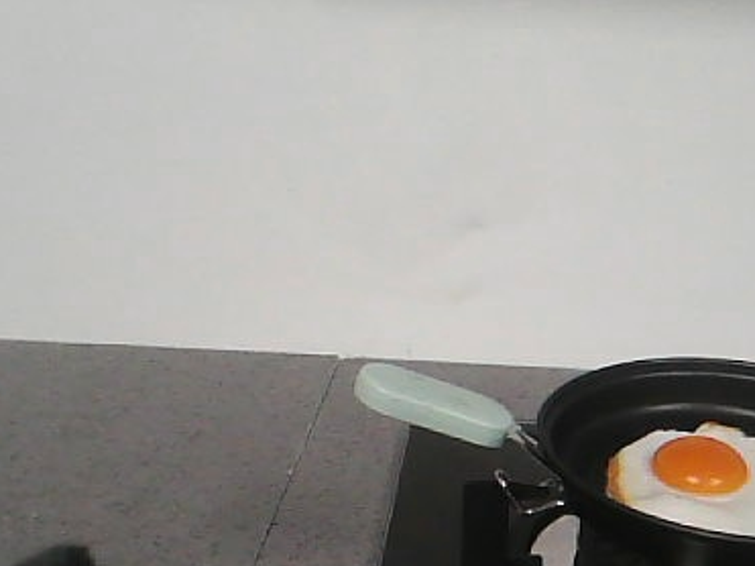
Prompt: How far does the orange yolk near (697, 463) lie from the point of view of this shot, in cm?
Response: Its depth is about 42.1 centimeters.

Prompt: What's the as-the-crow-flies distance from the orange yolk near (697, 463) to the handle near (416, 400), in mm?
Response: Around 124 millimeters, point to point.

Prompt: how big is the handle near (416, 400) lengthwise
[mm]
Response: 66 millimeters, roughly.

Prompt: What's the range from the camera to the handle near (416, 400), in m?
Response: About 0.386 meters.

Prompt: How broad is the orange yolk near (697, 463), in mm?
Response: Maybe 38 millimeters.

